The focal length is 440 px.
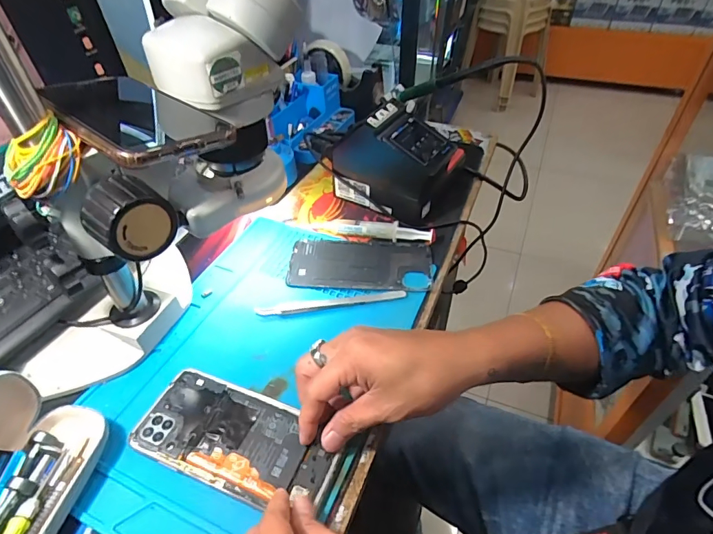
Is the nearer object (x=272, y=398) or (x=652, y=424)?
(x=272, y=398)

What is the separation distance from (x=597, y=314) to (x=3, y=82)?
0.45 metres

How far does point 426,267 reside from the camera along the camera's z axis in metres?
0.48

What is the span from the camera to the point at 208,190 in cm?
39.2

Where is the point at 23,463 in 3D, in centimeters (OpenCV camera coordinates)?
(-23.5, 13.9, 31.0)

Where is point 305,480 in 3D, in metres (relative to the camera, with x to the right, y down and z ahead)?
(-0.036, 0.151, 0.309)

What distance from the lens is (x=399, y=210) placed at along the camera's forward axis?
529 mm

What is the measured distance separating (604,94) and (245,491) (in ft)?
8.89

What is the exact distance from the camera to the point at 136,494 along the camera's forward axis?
1.028 feet

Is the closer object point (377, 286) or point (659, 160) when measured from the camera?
point (377, 286)

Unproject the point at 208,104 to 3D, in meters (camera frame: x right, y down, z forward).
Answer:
(-0.111, -0.121, 0.328)

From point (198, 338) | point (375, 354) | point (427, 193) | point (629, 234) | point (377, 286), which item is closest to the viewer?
point (375, 354)

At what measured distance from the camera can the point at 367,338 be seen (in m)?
0.31

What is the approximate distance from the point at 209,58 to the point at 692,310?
41.3cm

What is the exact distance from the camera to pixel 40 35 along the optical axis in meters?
0.39

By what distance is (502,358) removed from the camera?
31.8cm

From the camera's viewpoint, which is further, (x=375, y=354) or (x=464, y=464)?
(x=464, y=464)

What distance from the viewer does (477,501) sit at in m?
0.47

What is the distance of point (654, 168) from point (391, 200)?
58.2 centimetres

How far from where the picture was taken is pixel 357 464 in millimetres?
331

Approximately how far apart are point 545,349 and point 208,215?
11.62 inches

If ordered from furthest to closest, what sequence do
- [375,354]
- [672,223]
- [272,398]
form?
[672,223] → [272,398] → [375,354]

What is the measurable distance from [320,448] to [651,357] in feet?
0.92
